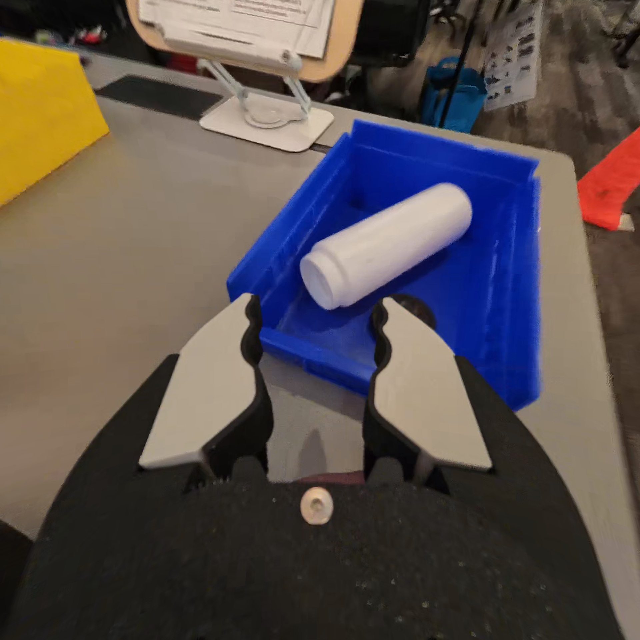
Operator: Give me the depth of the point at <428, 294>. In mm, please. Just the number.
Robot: 317
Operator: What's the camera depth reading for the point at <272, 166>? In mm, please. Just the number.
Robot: 449
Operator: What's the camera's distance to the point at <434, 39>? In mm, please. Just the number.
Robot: 2788
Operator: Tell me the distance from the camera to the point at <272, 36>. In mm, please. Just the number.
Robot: 351
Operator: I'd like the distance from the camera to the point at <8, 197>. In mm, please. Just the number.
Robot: 381
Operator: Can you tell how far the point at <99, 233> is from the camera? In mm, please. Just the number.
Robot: 357
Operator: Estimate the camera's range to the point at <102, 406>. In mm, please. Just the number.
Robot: 245
